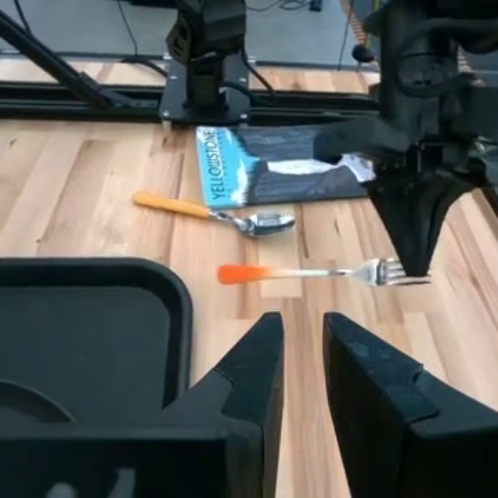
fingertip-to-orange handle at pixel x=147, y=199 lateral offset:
left 15 centimetres
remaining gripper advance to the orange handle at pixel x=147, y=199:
42 centimetres
